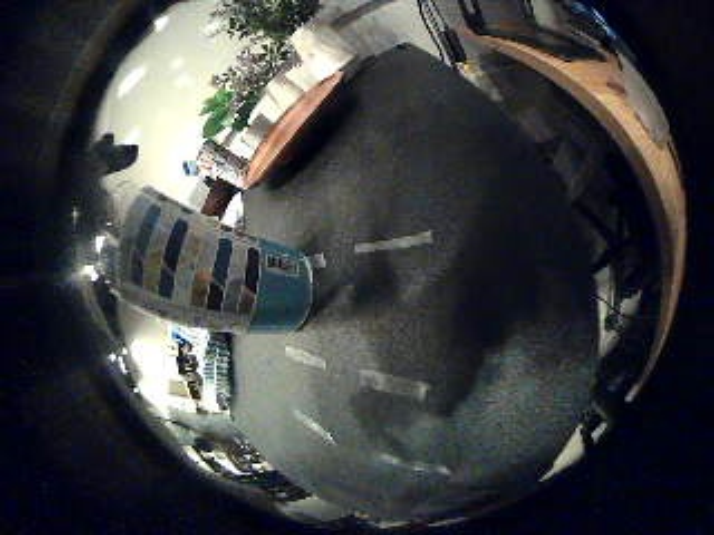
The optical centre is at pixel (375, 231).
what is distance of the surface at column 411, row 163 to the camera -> 111 millimetres.
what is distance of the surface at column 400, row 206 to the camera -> 102 millimetres.
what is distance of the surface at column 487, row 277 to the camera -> 65 millimetres.
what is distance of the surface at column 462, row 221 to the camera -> 80 millimetres.
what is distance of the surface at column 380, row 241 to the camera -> 100 millimetres.
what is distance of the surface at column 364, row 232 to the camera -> 109 millimetres.
